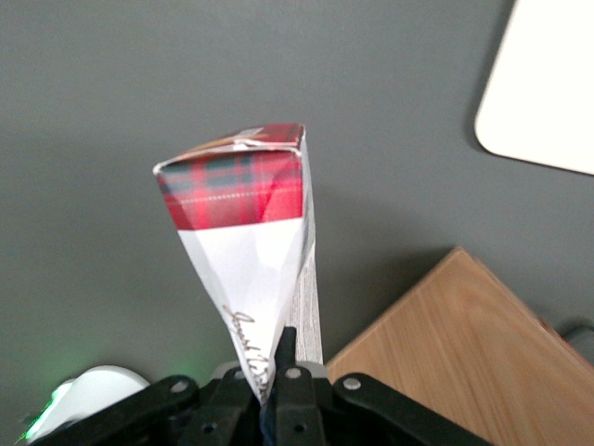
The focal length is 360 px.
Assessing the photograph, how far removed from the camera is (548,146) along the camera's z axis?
40.8 cm

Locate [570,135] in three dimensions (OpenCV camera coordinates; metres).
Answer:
(0.305, -0.104, 0.403)

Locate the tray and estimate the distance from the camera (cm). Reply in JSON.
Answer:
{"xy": [547, 94], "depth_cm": 39.1}

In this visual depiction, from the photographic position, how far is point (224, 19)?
0.394 m

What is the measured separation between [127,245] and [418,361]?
1.282ft

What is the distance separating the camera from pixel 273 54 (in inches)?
15.80

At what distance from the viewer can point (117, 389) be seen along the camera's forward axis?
53.8cm

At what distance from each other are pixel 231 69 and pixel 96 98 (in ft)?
0.557

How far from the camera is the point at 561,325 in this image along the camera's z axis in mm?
478

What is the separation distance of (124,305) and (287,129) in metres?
0.451

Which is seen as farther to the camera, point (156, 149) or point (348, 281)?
point (348, 281)

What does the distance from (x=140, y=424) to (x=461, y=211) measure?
429mm

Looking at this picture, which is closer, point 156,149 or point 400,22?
point 400,22

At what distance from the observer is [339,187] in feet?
1.453

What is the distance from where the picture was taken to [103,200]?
0.468m

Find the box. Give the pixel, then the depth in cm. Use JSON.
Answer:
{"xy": [243, 243], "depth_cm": 11.9}

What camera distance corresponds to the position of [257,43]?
0.399 meters

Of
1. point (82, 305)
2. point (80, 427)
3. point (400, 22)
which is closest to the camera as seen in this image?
point (80, 427)

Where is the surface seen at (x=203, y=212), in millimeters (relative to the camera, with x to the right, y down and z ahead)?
(-30, -5, 114)
